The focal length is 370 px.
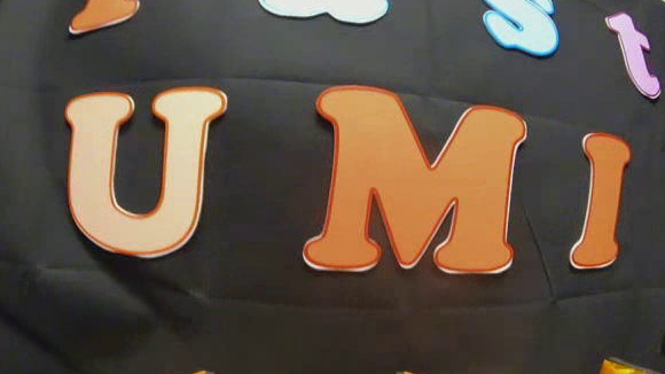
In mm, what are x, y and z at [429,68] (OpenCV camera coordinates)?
(177, -241, 613)

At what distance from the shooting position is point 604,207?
598 millimetres

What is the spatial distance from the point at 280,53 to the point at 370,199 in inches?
12.45

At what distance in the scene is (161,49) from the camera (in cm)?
56.9

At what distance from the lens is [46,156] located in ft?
1.80

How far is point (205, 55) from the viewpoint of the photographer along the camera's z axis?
1.877ft

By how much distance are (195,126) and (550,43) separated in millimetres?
740

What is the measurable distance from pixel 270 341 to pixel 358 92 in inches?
19.99

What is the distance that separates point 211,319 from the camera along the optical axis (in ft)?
1.89

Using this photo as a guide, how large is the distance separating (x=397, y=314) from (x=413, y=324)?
40 millimetres

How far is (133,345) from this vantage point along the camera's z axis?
1.934 feet

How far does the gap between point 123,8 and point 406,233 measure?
736 mm

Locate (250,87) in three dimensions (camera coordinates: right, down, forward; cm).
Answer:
(-13.1, -18.6, 57.2)

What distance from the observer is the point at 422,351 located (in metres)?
0.61

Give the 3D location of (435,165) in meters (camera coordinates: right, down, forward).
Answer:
(0.171, -0.041, 0.594)

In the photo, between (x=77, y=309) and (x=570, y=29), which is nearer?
(x=77, y=309)

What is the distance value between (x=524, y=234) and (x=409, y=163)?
0.27 metres

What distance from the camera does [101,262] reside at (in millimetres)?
566

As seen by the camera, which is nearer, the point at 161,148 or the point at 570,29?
the point at 161,148

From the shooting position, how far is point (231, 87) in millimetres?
569
